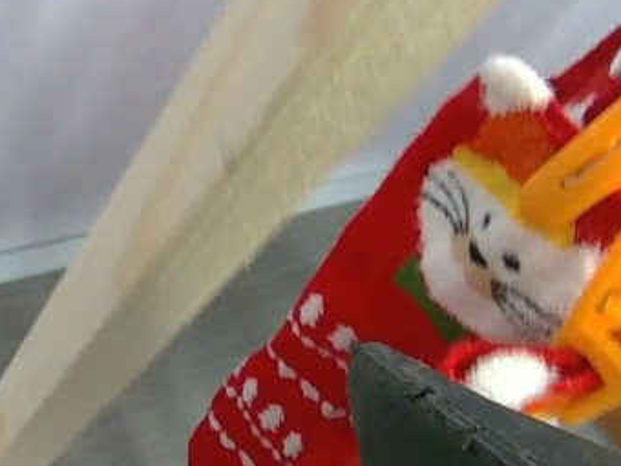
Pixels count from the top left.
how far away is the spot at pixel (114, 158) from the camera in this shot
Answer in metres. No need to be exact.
About 0.45m from the camera.
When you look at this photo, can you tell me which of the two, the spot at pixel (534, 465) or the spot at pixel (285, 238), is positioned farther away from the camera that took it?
The spot at pixel (285, 238) is deeper.
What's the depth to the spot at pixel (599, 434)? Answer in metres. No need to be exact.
Approximately 0.68m.
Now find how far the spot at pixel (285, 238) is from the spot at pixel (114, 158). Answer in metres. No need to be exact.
Approximately 0.19m.
